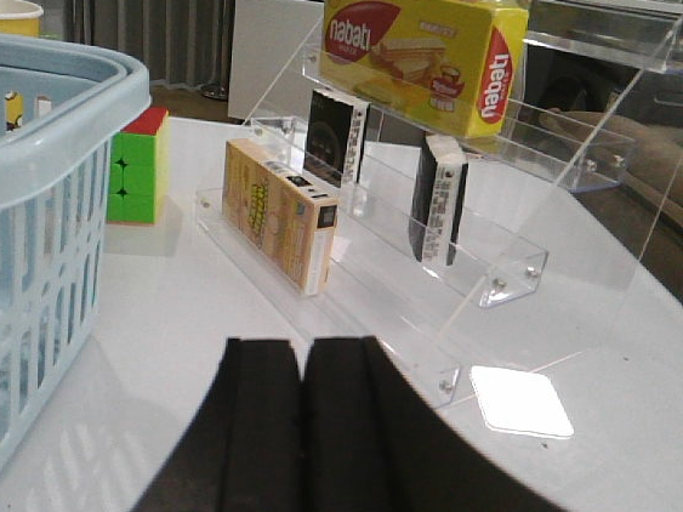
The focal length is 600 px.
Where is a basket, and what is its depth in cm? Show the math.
Pixel: (52, 89)
Endpoints: (28, 38), (28, 430)
Size in the image = 430 - 38 = 392 px
Real size ≈ 23.1 cm
Distance from the camera = focal length × real size / size in the image = 600 × 23.1 / 392 = 35.4 cm
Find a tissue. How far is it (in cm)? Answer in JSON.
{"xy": [437, 199], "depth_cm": 38.8}
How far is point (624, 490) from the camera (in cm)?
34.4
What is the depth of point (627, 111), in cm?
36.3
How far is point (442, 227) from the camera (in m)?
0.40
